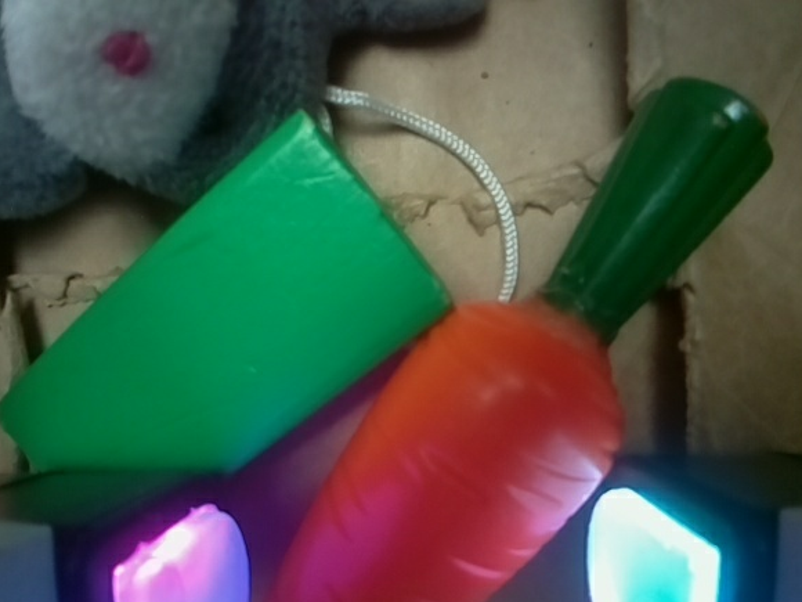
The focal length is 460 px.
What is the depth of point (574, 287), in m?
0.062
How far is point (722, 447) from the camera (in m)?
0.074
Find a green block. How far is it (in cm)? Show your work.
Position in the image: (284, 287)
Endpoints: (142, 257), (288, 431)
Apparent size = sqrt((288 - 142)**2 + (431 - 257)**2) = 227 px
Real size ~ 3.3 cm
Depth = focal length * real size / apparent size = 460 * 3.3 / 227 = 6.7 cm
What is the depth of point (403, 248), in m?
0.062
